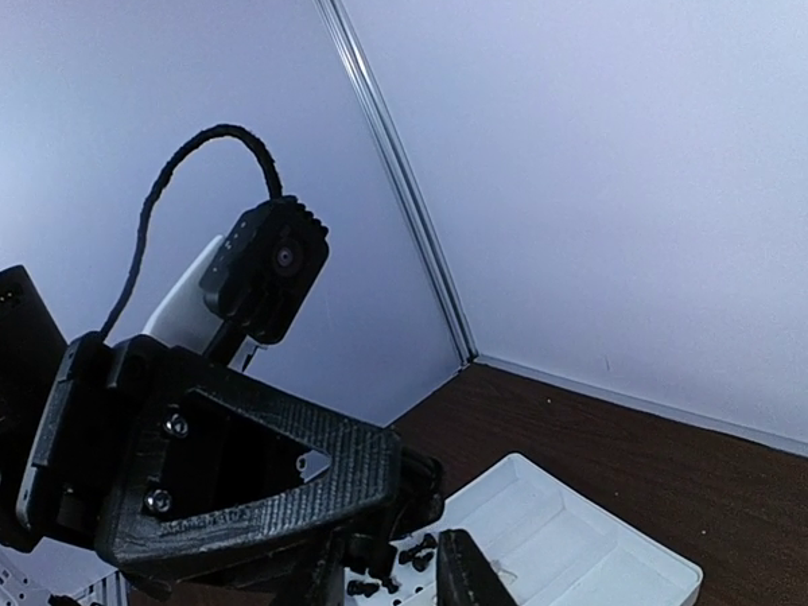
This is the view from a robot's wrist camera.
finger alignment to the white divided tray seen at (579, 570) - Right: 18.3 centimeters, down: 28.4 centimeters
end effector approach distance the white divided tray seen at (579, 570) - 16.6 centimeters
